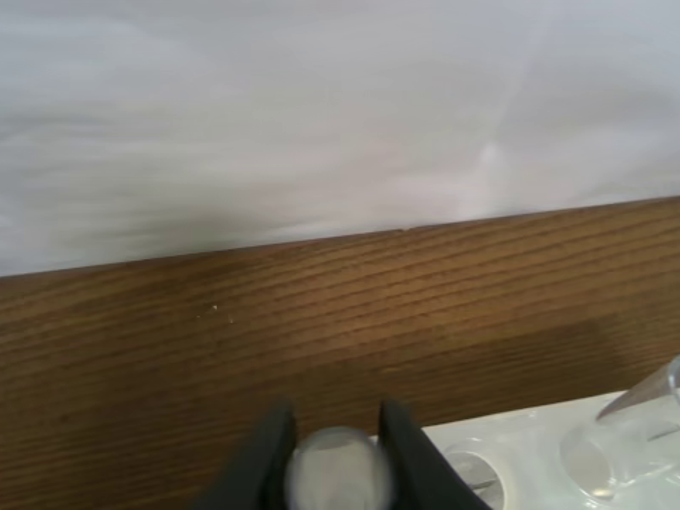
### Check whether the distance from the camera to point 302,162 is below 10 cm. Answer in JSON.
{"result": false}

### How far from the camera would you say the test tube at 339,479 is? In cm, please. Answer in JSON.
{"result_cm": 7.7}

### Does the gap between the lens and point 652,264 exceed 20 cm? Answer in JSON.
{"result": true}

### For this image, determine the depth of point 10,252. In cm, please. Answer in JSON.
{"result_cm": 23.6}

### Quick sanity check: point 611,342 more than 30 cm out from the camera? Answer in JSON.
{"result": false}

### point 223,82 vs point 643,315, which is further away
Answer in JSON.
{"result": "point 643,315"}

